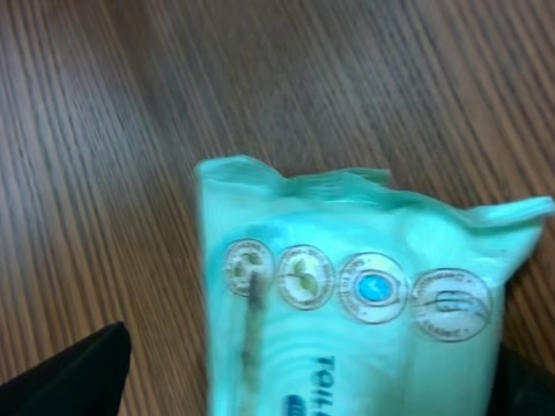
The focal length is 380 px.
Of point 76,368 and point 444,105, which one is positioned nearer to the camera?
point 76,368

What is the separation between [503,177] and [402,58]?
0.042 m

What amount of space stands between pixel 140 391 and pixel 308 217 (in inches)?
3.92

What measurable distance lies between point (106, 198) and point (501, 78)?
0.135 meters

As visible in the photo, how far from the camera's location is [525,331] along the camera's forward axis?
3.63 inches

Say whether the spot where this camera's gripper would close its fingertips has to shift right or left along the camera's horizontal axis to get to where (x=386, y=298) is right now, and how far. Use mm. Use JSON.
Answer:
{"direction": "right", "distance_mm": 19}

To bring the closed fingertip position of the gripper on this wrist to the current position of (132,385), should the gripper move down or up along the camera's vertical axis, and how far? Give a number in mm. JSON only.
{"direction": "down", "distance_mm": 30}

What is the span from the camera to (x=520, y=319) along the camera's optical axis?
0.304 ft

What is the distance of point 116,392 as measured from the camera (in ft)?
0.287

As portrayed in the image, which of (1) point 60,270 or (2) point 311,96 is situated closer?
(2) point 311,96

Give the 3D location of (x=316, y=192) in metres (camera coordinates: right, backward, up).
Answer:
(0.009, -0.091, 0.004)

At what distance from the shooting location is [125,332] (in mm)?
92

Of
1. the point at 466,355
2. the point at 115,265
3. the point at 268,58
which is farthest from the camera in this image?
the point at 115,265

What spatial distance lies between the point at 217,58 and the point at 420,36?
0.064 meters

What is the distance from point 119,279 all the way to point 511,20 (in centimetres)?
14.8

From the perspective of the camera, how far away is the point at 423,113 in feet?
0.333

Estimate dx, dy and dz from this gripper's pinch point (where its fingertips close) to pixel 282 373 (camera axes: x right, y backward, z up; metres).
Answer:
(-0.002, 0.011, -0.002)

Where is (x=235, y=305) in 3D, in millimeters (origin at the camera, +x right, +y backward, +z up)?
(-10, -91, -24)

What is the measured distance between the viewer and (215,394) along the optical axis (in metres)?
0.090

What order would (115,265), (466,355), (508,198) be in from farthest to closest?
1. (115,265)
2. (508,198)
3. (466,355)

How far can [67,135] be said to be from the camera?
15.0 centimetres

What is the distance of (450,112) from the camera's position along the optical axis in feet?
0.324

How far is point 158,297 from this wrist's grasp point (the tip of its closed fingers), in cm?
6.0

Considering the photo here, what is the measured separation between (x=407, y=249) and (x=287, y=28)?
79 millimetres

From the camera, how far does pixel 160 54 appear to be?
0.440ft

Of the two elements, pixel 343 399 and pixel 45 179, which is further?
pixel 45 179

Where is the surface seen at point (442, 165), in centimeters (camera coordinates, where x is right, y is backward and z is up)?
(4.5, -10.0, 1.1)
